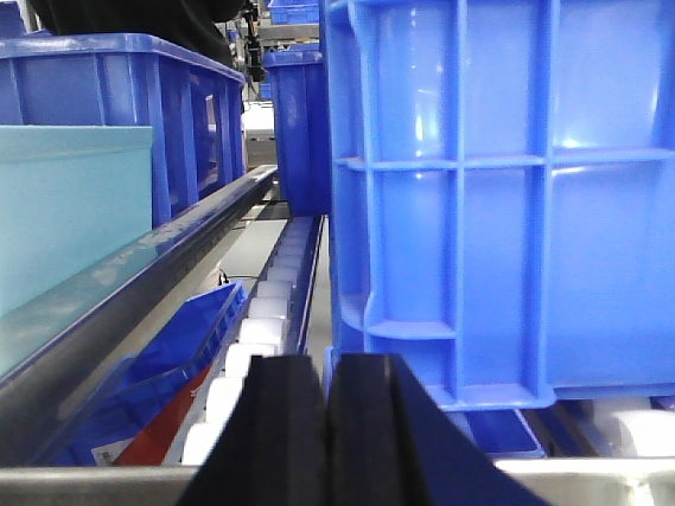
(1) Where along the depth axis is pixel x=151, y=493, counting from the camera (cm)? Round it. Use a full sentence.
Solution: In camera coordinates, pixel x=151, y=493 has a depth of 19 centimetres.
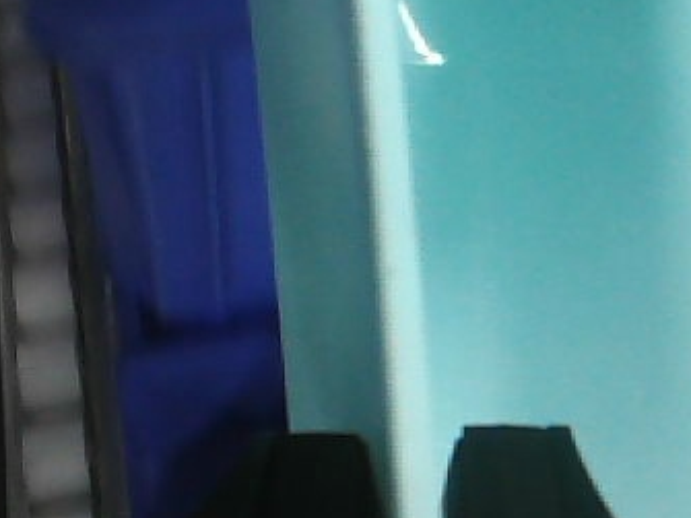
(2) Where along the depth axis is pixel x=564, y=89, counting from the camera (cm)? Round it. Use a full sentence.
Solution: In camera coordinates, pixel x=564, y=89 has a depth of 22 centimetres.
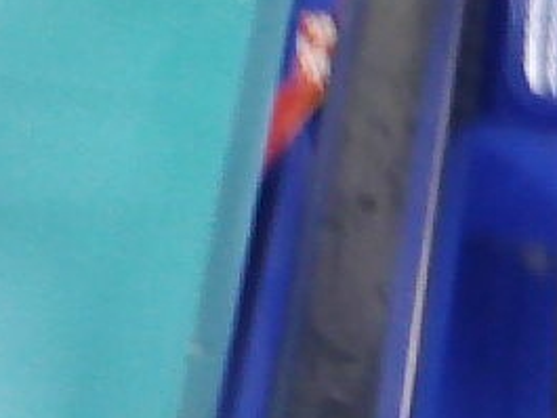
(3) Where along the depth axis is pixel x=13, y=398, counting from the camera (cm)? Round it. Use a full sentence.
Solution: In camera coordinates, pixel x=13, y=398 has a depth of 21 centimetres.
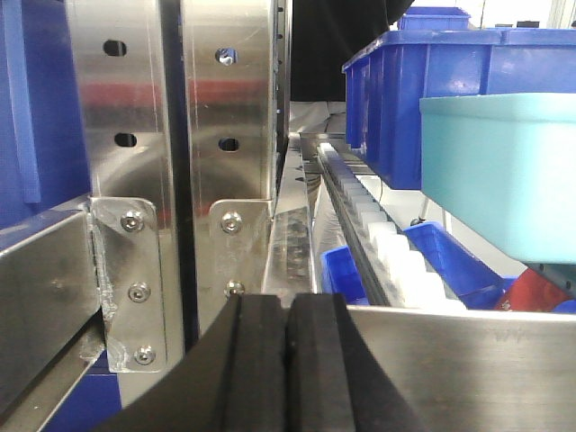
(4) Where along the depth axis is pixel x=374, y=164, counting from the camera (cm)? Round it. Use a full sentence.
Solution: In camera coordinates, pixel x=374, y=164 has a depth of 60 centimetres.
